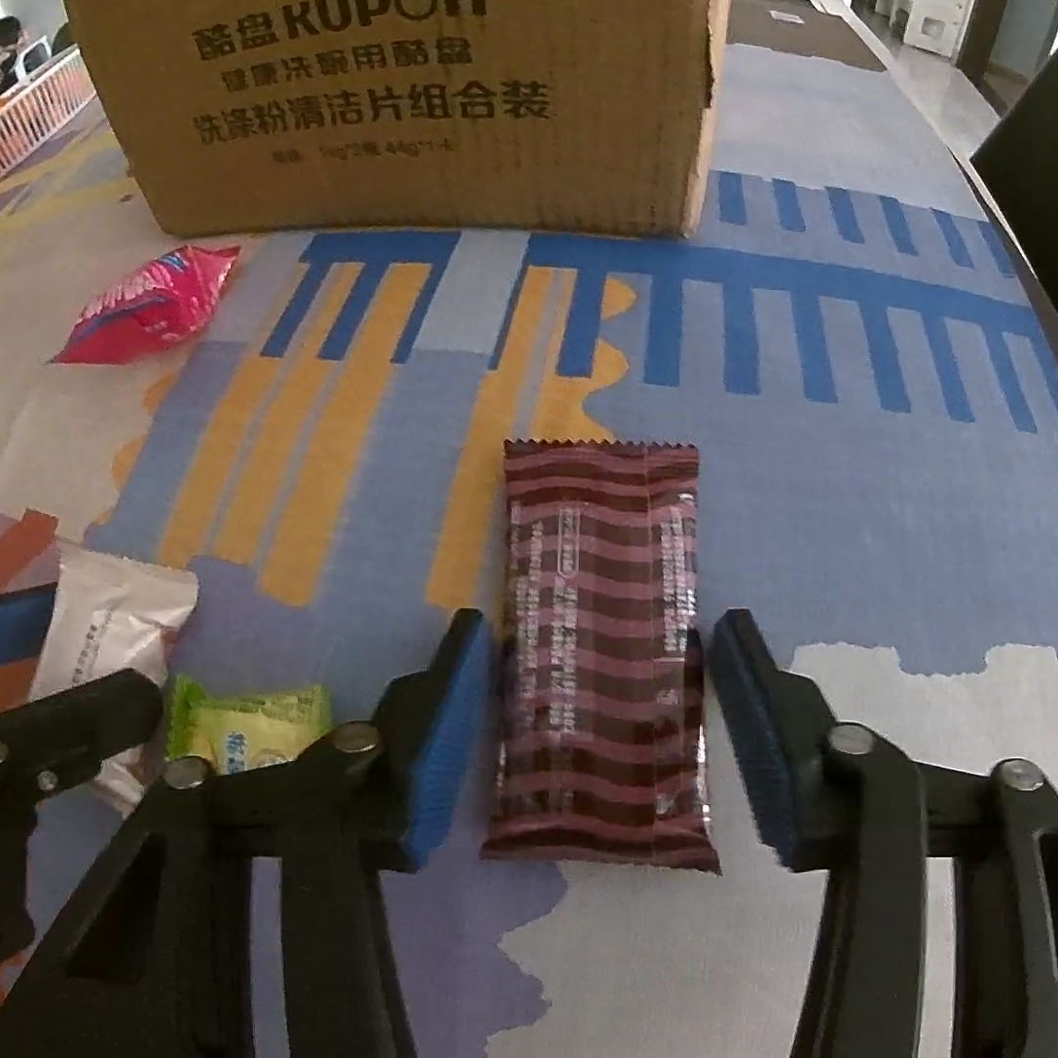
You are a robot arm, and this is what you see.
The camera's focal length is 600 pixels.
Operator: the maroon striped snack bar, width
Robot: 1.6 in
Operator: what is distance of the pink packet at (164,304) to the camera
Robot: 5.5 in
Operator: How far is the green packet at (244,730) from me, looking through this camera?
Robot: 3.9 in
